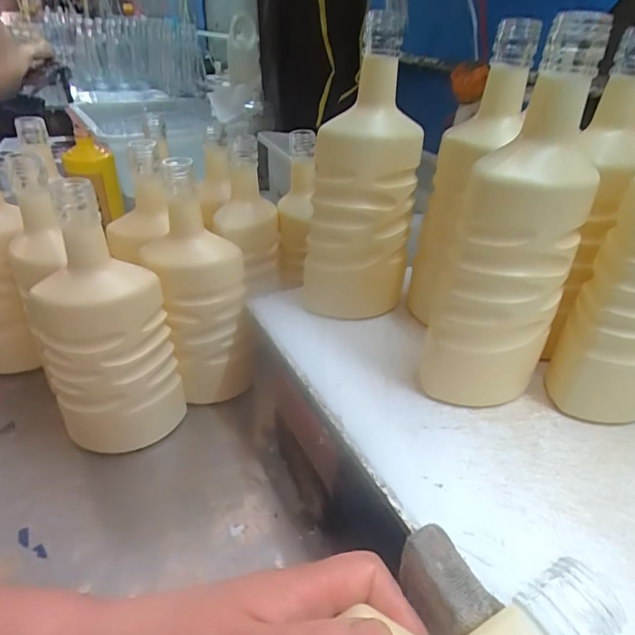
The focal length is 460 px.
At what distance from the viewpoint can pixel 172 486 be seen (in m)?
0.430

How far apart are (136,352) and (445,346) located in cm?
26.5

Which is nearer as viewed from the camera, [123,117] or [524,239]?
[524,239]

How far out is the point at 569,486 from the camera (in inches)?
11.63

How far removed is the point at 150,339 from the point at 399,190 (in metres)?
0.258

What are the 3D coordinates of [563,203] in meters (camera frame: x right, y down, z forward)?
(0.146, -0.068, 0.270)

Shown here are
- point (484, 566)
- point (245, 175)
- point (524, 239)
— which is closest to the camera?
point (484, 566)

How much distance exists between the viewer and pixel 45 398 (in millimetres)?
506

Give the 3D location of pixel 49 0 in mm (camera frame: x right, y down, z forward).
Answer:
(-993, -1174, 1656)

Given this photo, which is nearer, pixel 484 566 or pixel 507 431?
pixel 484 566

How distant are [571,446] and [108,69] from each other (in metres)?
1.373

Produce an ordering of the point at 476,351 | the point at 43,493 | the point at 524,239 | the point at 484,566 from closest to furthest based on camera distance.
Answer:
the point at 484,566 < the point at 524,239 < the point at 476,351 < the point at 43,493

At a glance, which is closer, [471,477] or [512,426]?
[471,477]

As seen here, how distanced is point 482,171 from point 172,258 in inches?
11.57

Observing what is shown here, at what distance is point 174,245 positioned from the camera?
17.24 inches

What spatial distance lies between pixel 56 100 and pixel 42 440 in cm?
118.7

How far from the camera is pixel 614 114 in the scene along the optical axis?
0.337 metres

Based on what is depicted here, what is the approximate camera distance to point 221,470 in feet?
1.451

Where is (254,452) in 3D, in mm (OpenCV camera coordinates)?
(-63, 135, 463)

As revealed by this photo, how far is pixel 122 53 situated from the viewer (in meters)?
1.116

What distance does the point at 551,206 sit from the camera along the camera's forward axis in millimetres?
269

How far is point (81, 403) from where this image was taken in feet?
1.358

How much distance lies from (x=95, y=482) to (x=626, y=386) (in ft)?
1.468
